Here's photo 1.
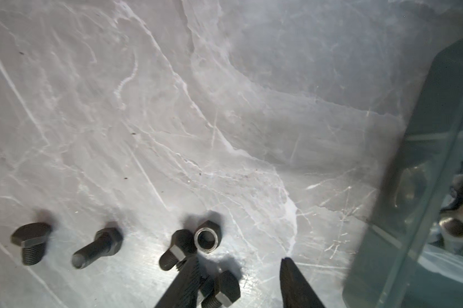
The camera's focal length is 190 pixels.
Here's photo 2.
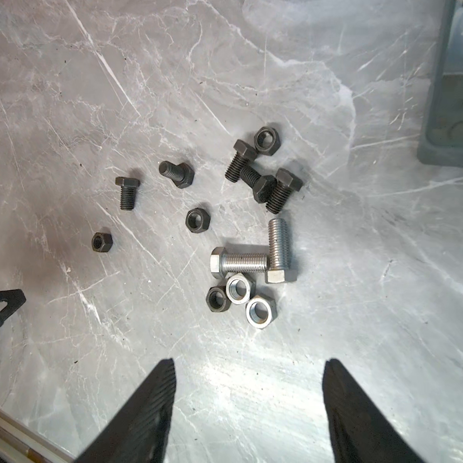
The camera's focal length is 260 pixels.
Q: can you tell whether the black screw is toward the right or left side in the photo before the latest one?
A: left
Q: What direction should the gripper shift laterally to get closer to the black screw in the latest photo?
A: left
